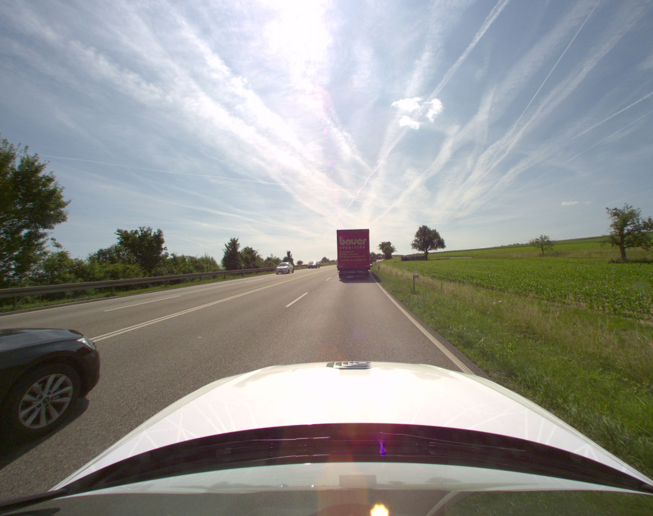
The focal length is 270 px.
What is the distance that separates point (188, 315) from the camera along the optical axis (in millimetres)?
8466

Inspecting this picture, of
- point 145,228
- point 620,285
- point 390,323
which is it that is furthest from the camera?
point 145,228

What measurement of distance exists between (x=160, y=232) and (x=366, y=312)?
21520mm

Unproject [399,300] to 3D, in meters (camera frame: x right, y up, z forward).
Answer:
(2.73, -1.53, 9.89)

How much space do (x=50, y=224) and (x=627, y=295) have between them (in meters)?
27.9

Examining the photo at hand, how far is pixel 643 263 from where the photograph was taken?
24.4 meters

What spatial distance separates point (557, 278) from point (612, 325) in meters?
13.8

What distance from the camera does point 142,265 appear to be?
22173mm

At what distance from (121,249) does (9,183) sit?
7.90m

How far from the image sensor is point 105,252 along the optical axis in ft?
62.0

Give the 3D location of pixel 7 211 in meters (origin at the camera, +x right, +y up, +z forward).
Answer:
(-13.59, 1.97, 12.60)

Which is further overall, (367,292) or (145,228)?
(145,228)

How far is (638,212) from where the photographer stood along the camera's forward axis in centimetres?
2620

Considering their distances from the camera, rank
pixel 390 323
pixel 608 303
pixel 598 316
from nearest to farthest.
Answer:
pixel 390 323
pixel 598 316
pixel 608 303

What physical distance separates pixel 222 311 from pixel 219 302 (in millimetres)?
2338

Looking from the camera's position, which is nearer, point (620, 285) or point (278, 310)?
point (278, 310)

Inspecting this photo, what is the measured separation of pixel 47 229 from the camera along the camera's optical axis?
15.2 m

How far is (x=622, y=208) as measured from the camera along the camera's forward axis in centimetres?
2852

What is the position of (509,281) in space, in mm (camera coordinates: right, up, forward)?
(12208, -1551, 17329)

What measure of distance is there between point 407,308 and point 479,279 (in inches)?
660

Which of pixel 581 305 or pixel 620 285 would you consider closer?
pixel 581 305

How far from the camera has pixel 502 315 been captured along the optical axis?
660 centimetres

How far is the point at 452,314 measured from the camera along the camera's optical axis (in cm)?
676
